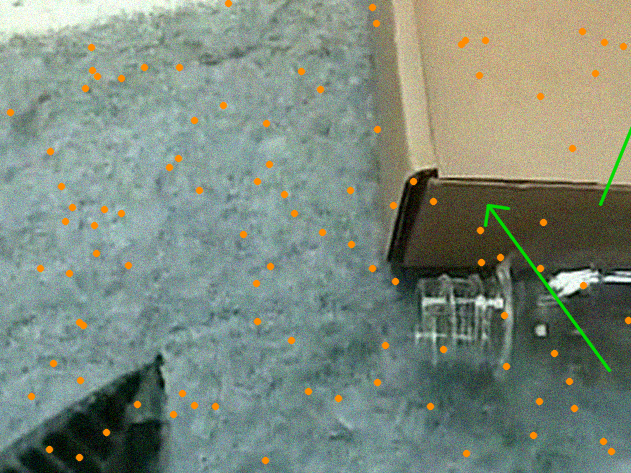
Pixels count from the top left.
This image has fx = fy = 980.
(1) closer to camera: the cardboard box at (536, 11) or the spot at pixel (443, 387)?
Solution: the spot at pixel (443, 387)
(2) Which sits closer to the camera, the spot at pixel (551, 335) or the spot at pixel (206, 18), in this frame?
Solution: the spot at pixel (551, 335)
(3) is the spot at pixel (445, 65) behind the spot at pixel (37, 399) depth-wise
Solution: yes
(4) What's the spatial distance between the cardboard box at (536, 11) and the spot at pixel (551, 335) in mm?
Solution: approx. 104 millimeters
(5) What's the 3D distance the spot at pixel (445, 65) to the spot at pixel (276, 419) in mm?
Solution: approx. 105 millimeters
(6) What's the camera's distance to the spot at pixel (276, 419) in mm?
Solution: approx. 219 millimeters
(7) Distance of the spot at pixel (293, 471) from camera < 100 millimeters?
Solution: no
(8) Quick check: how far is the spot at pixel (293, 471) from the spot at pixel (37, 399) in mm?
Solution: approx. 60 millimeters
